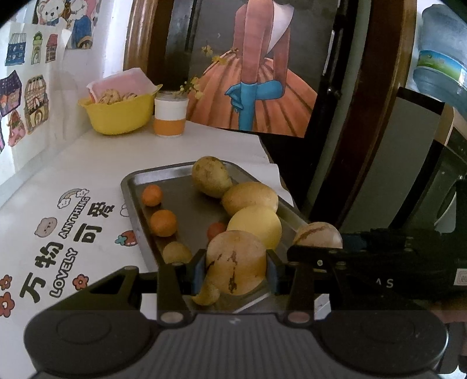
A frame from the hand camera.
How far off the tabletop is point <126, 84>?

12.5 centimetres

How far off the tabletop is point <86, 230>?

0.0 centimetres

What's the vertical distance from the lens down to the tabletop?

18.3 centimetres

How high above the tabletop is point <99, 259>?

0.0 centimetres

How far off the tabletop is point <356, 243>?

6.1 centimetres

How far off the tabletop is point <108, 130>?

2.3 centimetres

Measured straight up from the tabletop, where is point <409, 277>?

11.4 centimetres

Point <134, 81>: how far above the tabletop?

13.2 centimetres

